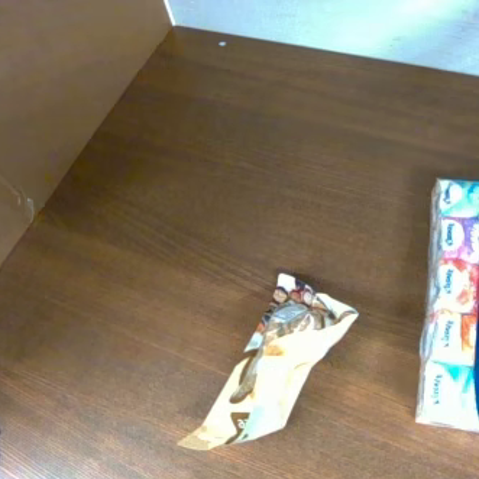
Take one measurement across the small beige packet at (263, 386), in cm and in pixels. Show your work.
Physical span ≈ 17.6 cm
Edge pixels: (229, 444), (319, 294)
Span in the image = √((319 - 229)² + (444 - 294)²) = 175 px
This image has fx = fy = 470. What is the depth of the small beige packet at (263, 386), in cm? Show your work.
Depth = focal length · physical span / span in the image = 470 · 17.6 / 175 = 47.3 cm
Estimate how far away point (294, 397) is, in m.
0.494
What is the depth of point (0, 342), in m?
0.583
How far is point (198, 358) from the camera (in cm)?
53.8
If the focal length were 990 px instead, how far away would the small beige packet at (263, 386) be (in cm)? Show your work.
Depth = focal length · physical span / span in the image = 990 · 17.6 / 175 = 99.6 cm
